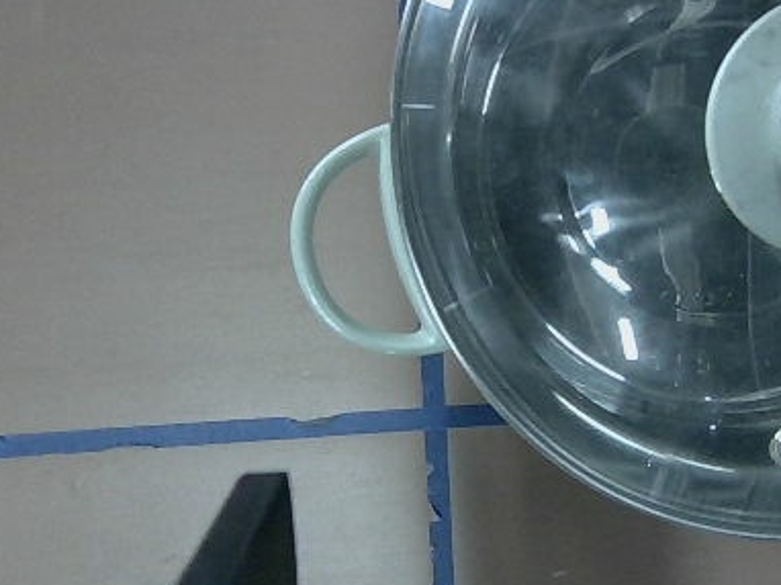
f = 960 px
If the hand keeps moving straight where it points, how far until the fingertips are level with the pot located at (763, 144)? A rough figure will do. 9 centimetres
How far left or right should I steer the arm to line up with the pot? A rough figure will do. right by 5 centimetres
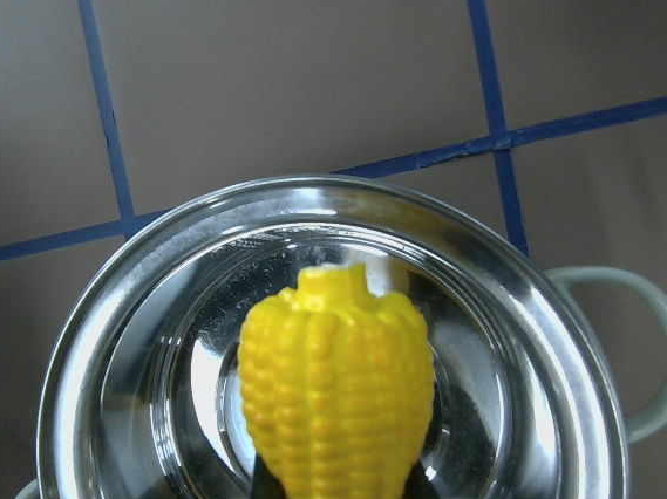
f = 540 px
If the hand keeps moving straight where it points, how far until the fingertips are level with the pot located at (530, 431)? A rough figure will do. 7 centimetres
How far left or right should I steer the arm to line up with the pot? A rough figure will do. right by 9 centimetres
